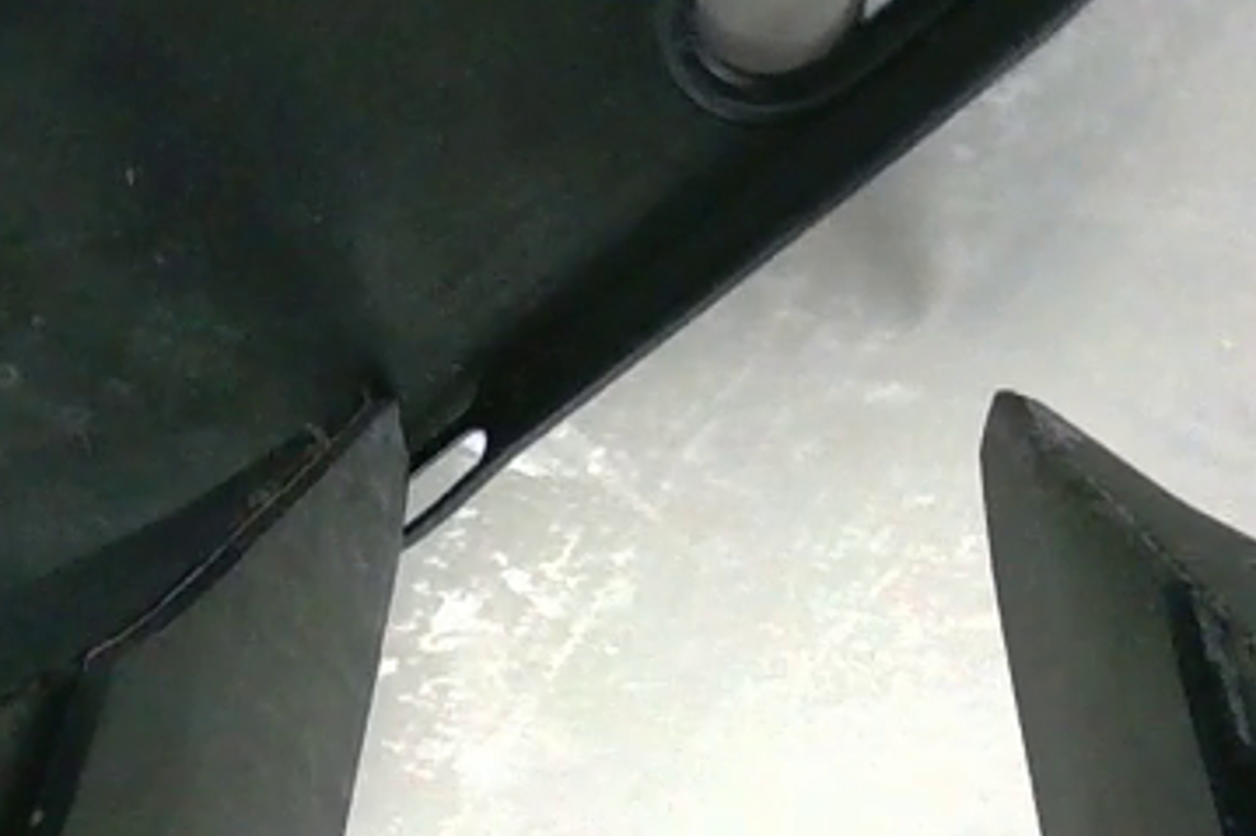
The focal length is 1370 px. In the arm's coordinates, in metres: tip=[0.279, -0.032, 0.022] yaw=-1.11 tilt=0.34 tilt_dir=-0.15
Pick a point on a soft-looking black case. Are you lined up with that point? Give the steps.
Soft-looking black case: pixel (246, 106)
Spot straight below the gripper: (670, 375)
Gap right in the image ≈ -0.039 m
Gap up in the image ≈ 0.043 m
Image right, in the arm's axes = (cos(yaw), sin(yaw)) = (cos(-1.11), sin(-1.11)) = (0.445, -0.896)
Image up, in the arm's axes = (-sin(yaw), cos(yaw)) = (0.896, 0.445)
Move = gap right · image right + gap up · image up = -0.039 · (0.445, -0.896) + 0.043 · (0.896, 0.445) = (0.021, 0.054) m
Goal = tip + move = (0.279, -0.032) + (0.021, 0.054) = (0.300, 0.022) m
Distance to move = √(0.021² + 0.054²) = 0.058 m
Lined up (within 0.02 m)? 0.058 ≥ 0.02, so no
